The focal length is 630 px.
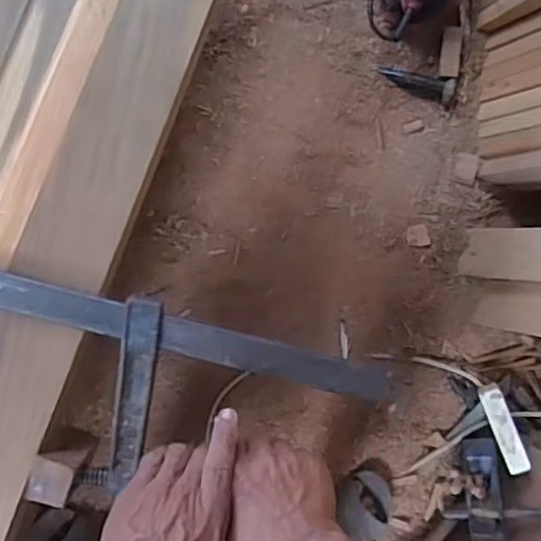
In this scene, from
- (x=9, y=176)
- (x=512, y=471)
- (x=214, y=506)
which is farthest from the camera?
(x=512, y=471)

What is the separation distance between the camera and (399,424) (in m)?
1.178

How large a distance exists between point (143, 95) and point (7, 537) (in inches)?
14.88

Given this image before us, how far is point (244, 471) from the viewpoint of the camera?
1.671 ft

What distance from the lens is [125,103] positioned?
544 millimetres

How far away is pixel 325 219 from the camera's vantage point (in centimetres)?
122.1

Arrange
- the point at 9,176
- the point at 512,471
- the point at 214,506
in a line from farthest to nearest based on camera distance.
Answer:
the point at 512,471, the point at 9,176, the point at 214,506

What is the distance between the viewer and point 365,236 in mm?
1204

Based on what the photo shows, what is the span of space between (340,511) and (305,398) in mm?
208

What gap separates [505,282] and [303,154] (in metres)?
0.448

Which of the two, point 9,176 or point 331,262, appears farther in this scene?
point 331,262

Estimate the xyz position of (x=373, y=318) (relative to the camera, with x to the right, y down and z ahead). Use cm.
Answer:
(19.7, 9.1, 119.1)

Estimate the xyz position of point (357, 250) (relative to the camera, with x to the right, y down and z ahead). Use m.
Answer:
(0.169, -0.039, 1.206)

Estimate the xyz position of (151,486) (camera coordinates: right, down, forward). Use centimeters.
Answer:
(-9.3, 16.8, 50.2)

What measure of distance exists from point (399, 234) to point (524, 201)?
0.295m

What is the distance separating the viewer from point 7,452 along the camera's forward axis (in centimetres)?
51.7

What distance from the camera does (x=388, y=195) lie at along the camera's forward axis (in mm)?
1207

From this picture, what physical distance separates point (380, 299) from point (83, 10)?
788 mm

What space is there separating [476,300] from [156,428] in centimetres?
63.8

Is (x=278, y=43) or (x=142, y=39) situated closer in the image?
(x=142, y=39)

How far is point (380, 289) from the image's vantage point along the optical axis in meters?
1.184

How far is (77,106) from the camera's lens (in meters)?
0.546

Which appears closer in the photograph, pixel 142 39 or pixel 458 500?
pixel 142 39
